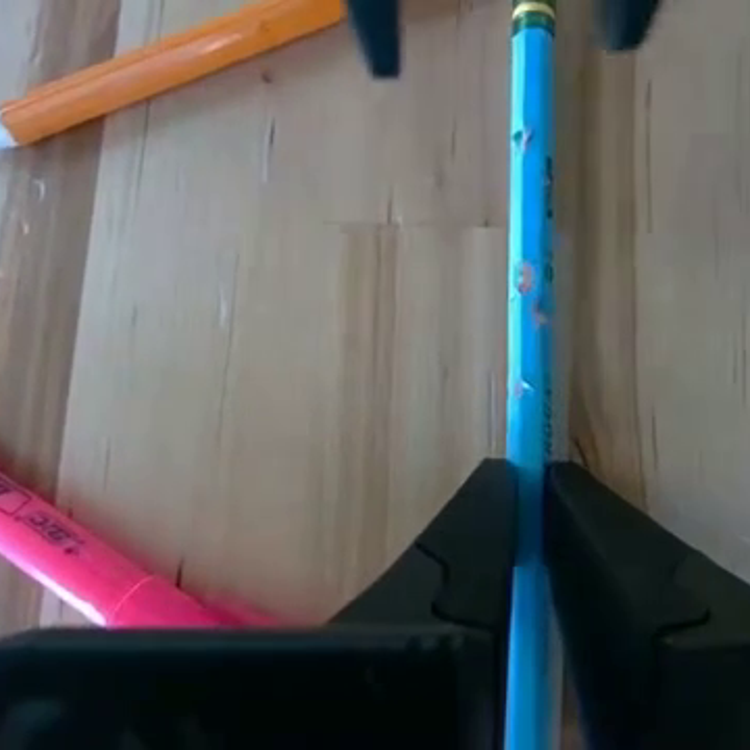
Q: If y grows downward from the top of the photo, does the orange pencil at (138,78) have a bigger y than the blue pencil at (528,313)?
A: No.
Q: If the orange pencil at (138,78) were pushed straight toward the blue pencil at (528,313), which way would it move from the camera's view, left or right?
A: Right.
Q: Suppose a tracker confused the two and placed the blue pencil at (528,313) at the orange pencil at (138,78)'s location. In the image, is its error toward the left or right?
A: Left.
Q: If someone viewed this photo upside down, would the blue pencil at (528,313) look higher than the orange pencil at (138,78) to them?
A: Yes.
